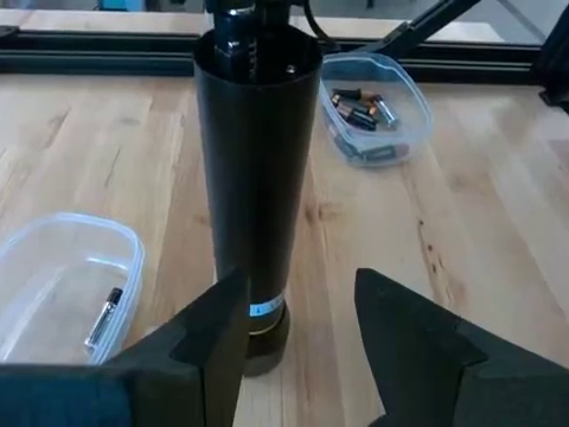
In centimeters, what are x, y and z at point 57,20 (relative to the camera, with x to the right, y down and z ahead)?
(-33.0, -28.1, 54.1)

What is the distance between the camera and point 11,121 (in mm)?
402

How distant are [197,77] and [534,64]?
0.54 m

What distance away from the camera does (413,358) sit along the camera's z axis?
0.240 ft

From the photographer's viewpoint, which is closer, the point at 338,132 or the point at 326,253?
the point at 326,253

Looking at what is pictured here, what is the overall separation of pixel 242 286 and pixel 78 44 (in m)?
0.53

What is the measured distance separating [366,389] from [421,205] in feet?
0.59

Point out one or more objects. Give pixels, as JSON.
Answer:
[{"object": "clear tub", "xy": [25, 285]}]

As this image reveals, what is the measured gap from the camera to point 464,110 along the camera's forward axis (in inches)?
18.23

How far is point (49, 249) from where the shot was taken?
30.0cm

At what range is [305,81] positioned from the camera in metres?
0.11

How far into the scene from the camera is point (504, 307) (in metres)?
0.29

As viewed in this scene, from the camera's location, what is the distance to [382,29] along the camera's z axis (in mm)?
580

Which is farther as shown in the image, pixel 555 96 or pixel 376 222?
pixel 555 96

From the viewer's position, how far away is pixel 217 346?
65 mm

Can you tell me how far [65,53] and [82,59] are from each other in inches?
0.92

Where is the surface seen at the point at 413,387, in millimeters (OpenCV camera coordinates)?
(24, 33, 74)

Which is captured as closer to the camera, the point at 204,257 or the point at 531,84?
the point at 204,257
